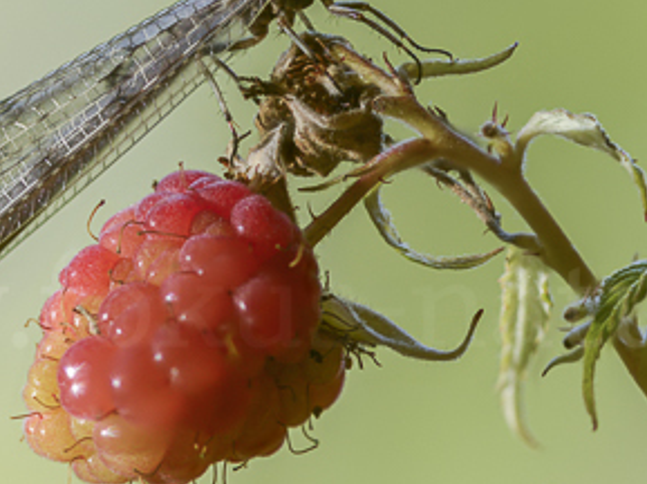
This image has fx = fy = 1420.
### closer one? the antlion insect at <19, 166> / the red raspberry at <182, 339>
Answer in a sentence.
When the antlion insect at <19, 166> and the red raspberry at <182, 339> are compared by distance to the camera, the closer is the red raspberry.

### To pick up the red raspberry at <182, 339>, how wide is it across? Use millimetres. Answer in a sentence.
The width of the red raspberry at <182, 339> is 14 millimetres.

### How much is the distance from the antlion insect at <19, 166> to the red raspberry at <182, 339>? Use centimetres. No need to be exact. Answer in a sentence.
Measured point to point, the antlion insect at <19, 166> and the red raspberry at <182, 339> are 3 centimetres apart.

